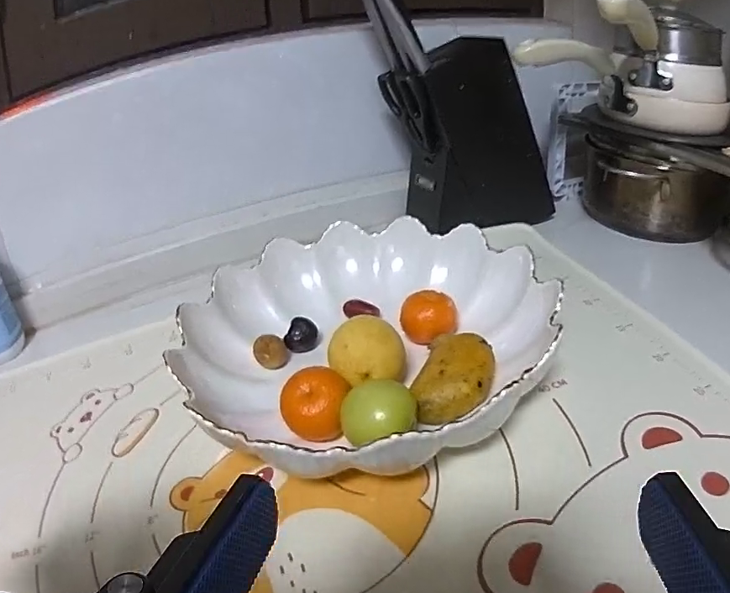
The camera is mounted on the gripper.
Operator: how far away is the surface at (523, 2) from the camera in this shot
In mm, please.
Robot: 654 millimetres from the camera.
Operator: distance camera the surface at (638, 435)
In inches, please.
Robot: Maybe 12.0 inches.
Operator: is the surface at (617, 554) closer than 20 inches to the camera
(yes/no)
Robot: Yes.
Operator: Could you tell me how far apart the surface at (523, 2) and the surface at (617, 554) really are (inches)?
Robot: Somewhere around 28.6 inches.
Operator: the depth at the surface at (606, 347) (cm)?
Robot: 39.3 centimetres.
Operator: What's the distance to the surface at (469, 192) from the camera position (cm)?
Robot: The surface at (469, 192) sits about 55.6 centimetres away.
